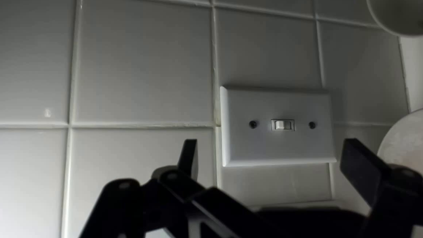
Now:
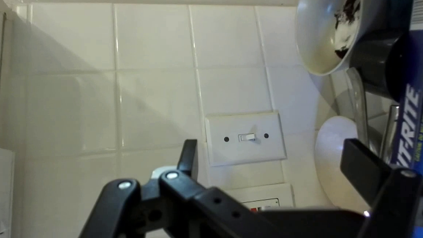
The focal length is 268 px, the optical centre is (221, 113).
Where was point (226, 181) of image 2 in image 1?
[245, 192]
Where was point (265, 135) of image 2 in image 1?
[311, 125]
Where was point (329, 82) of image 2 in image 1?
[399, 58]
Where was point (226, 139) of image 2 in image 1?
[252, 124]
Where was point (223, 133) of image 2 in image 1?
[248, 115]
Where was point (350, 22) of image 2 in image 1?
out of view
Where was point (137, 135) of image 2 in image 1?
[105, 103]
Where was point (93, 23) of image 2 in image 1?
out of view
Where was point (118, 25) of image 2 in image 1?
out of view
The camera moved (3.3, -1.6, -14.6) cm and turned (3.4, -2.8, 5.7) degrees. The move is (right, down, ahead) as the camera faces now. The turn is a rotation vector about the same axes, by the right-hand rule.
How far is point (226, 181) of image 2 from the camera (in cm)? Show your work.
Same point in image 1: (245, 192)
Lens distortion: small
With the camera's turn undone = (245, 192) rotated by (-3.4, 2.8, -5.7) degrees = (268, 207)
Shift in x = 268 − 226 = 42 px
Pixels from centre = 268 − 221 = 47 px
Depth = (focal length × move right − pixels from centre × move ahead) ÷ shift = (268 × 3.3 − 47 × (-14.6)) ÷ 42 = (884.4 − (-686.2)) ÷ 42 = 1570.6 ÷ 42 = 37.4 cm
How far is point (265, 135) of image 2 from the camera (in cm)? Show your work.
Same point in image 1: (311, 125)
Lens distortion: small
With the camera's turn undone = (311, 125) rotated by (-3.4, 2.8, -5.7) degrees = (328, 131)
Shift in x = 328 − 265 = 63 px
Pixels from centre = 328 − 221 = 107 px
Depth = (focal length × move right − pixels from centre × move ahead) ÷ shift = (268 × 3.3 − 107 × (-14.6)) ÷ 63 = (884.4 − (-1562.2)) ÷ 63 = 2446.6 ÷ 63 = 38.8 cm
